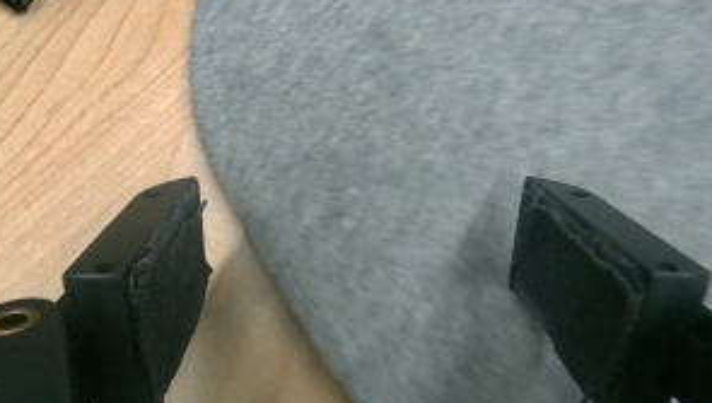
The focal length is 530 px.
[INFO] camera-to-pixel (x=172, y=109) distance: 12 cm
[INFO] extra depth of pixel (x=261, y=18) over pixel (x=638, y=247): 5 cm
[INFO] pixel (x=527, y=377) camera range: 10 cm
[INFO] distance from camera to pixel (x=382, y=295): 11 cm
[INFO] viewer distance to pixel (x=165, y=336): 8 cm
